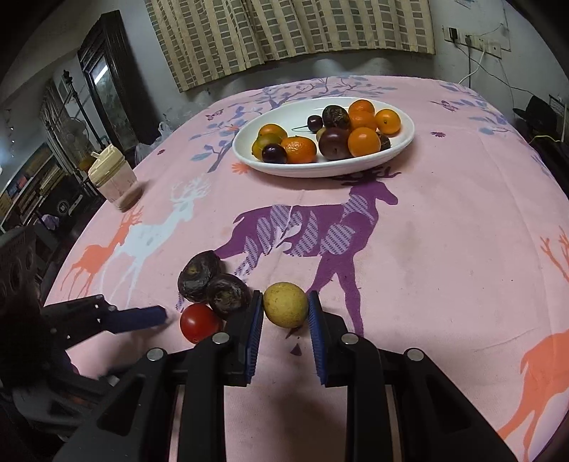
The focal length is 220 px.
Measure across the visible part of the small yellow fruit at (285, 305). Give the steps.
Physical span: about 2.7 cm
Edge pixels: (285, 281), (285, 328)
Span in pixels = 328 - 281 = 47 px
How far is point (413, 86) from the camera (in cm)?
39.8
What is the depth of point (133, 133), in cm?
122.0
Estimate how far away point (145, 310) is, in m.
0.143
